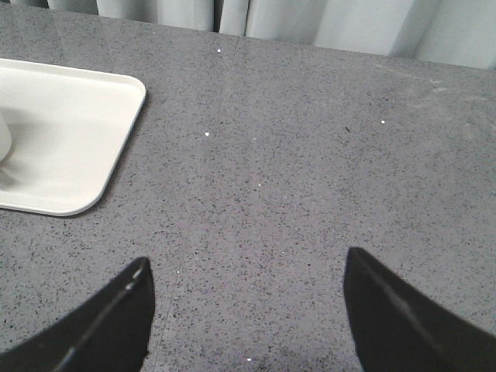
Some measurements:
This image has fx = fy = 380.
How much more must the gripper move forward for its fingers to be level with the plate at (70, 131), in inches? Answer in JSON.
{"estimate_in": 13.4}

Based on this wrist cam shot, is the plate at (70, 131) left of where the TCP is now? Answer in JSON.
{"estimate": true}

